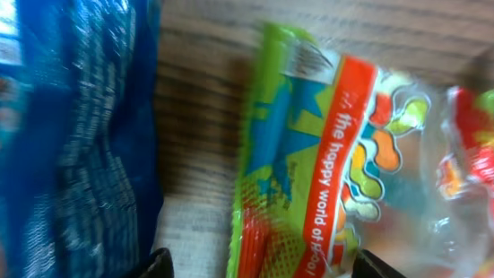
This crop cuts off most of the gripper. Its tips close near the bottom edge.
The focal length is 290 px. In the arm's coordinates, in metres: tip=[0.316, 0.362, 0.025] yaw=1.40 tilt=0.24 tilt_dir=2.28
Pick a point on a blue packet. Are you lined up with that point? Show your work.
Blue packet: at (67, 55)
Spot straight below the gripper: (253, 238)
Error right in the picture ≈ -0.053 m
Error up in the picture ≈ 0.064 m
Picture right, in the arm's axes = (cos(yaw), sin(yaw)) = (cos(1.40), sin(1.40)) = (0.170, 0.985)
Picture up, in the arm's axes = (-sin(yaw), cos(yaw)) = (-0.985, 0.170)
Move = error right · picture right + error up · picture up = -0.053 · (0.170, 0.985) + 0.064 · (-0.985, 0.170) = (-0.072, -0.041) m
Goal = tip + move = (0.316, 0.362) + (-0.072, -0.041) = (0.244, 0.321) m
Length of the move = √((-0.072)² + (-0.041)²) = 0.083 m
Lined up (within 0.02 m)? 0.083 ≥ 0.02, so no
